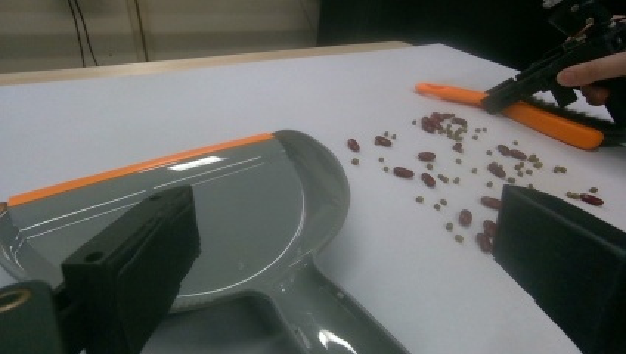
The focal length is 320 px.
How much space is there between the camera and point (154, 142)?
0.26m

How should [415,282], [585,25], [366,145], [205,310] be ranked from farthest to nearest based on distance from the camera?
1. [585,25]
2. [366,145]
3. [415,282]
4. [205,310]

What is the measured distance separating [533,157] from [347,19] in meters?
1.36

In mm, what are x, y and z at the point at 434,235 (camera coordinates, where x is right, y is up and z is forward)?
(80, -38, 210)

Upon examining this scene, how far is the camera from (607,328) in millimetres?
62

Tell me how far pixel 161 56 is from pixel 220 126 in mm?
1298

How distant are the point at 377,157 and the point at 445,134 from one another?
9.8 centimetres

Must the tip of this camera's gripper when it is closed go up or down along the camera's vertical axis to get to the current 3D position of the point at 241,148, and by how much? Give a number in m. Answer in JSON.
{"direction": "up", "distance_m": 0.030}

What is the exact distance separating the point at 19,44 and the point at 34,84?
41.83 inches

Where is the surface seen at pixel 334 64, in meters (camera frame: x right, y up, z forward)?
(0.031, 0.166, 0.469)

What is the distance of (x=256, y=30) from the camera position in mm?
1516

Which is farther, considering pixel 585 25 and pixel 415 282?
pixel 585 25

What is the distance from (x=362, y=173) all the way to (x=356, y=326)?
15.3 cm

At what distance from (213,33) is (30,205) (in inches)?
56.56

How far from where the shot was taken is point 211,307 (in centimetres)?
15.2

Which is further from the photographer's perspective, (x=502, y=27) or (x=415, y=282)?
(x=502, y=27)

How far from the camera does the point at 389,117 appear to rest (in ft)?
1.14

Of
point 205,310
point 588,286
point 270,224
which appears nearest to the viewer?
point 588,286

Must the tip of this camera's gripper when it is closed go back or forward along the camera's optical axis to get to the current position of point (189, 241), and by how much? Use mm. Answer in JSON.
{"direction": "back", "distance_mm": 31}

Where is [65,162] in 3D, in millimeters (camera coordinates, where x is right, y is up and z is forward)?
(-173, 10, 222)

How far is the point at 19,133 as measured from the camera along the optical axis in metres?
0.24

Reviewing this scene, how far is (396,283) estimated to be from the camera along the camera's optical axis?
0.577ft

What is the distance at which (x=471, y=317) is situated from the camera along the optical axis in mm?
164

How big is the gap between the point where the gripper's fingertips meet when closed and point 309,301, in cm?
4.3

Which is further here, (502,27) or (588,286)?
(502,27)

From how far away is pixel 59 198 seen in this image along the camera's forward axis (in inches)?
7.38

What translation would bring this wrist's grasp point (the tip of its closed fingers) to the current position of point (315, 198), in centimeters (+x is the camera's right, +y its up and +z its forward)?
(-0.8, -0.7, 10.9)
